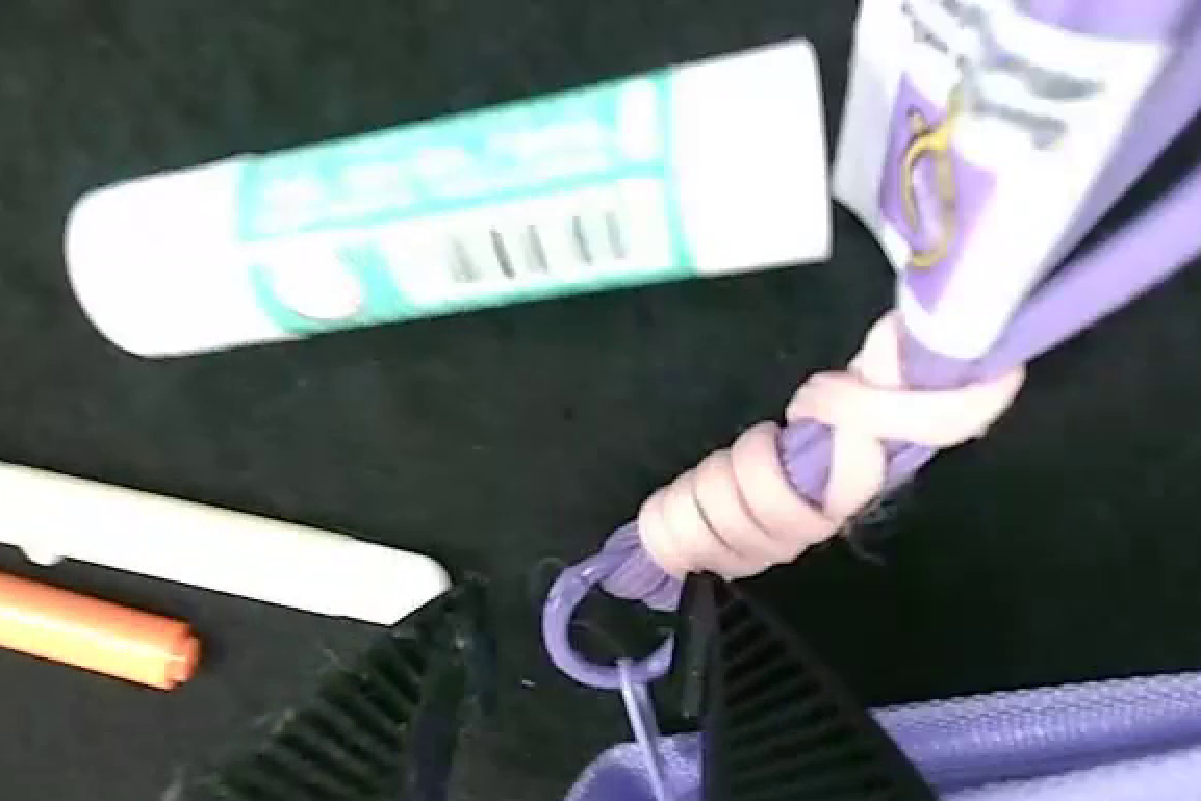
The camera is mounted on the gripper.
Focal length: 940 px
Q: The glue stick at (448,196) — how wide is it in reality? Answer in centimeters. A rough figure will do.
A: The real-world width of the glue stick at (448,196) is close to 2 cm.
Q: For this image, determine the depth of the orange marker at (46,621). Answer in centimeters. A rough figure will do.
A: The orange marker at (46,621) is at a depth of 16 cm.
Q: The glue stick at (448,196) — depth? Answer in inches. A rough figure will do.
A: Looking through the camera, the glue stick at (448,196) is about 4 in away.
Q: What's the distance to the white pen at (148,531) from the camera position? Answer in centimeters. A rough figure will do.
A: The white pen at (148,531) lies at roughly 14 cm from the camera.
